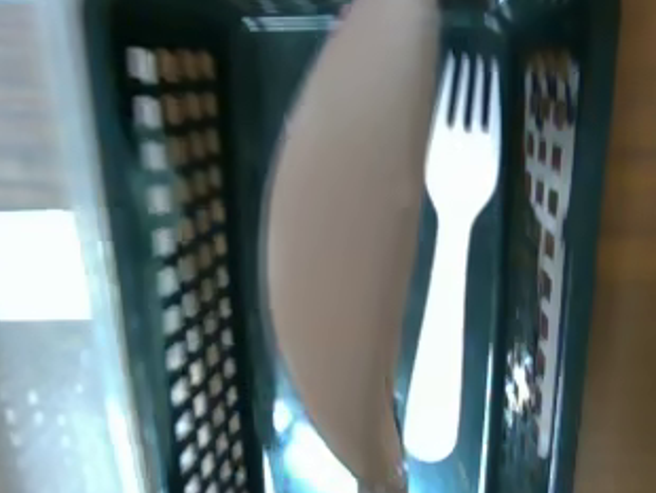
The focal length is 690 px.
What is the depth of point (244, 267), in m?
0.27
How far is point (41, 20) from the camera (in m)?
0.24
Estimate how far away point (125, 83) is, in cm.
17.5
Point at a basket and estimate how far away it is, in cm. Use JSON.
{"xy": [576, 254], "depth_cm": 17.9}
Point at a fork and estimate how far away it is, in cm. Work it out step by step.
Pixel: (445, 212)
Endpoints: (426, 460), (476, 55)
Span in the image = √((476 − 426)² + (460 − 55)²) = 408 px
True span ≈ 16.1 cm
Distance = focal length × true span / span in the image = 690 × 16.1 / 408 = 27.2 cm
